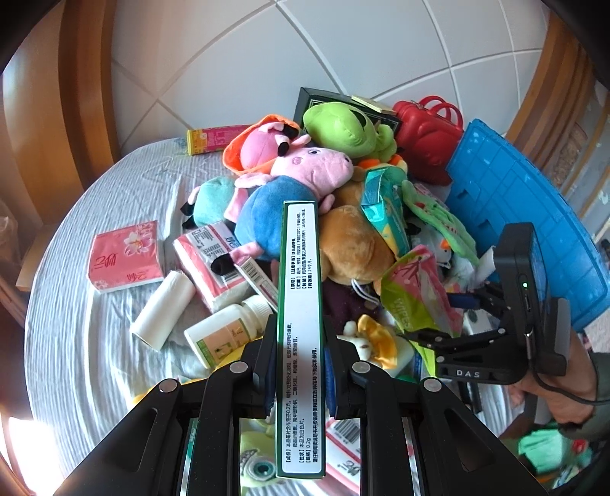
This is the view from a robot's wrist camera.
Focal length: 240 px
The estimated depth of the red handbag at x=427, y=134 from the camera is 21 inches.
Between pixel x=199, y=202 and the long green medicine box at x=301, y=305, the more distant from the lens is pixel x=199, y=202.
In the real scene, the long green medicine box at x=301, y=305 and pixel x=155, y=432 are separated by 3 inches, point to point.
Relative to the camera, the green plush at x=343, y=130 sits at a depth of 13 inches.
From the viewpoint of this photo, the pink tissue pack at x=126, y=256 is 10 inches away.
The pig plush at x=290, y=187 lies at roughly 11 inches from the camera.
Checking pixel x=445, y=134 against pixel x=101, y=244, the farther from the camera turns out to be pixel x=445, y=134.
